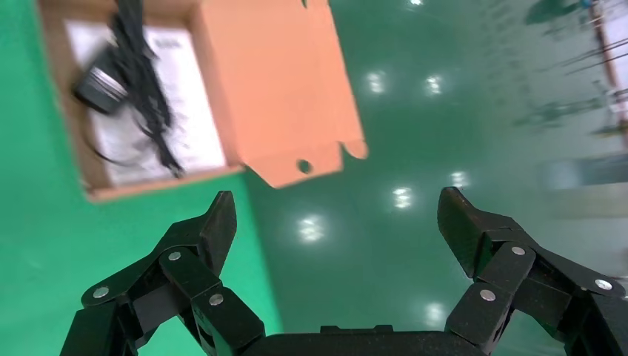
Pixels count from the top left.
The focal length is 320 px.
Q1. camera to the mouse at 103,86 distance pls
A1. 37.5 cm

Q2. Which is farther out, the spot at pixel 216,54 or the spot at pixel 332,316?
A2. the spot at pixel 332,316

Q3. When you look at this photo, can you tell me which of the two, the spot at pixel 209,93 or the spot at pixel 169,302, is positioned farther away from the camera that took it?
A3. the spot at pixel 209,93

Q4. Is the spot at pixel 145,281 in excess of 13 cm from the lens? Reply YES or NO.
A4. NO

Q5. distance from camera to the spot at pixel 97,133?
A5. 37.8 cm

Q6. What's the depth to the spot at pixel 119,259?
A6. 37.7 cm

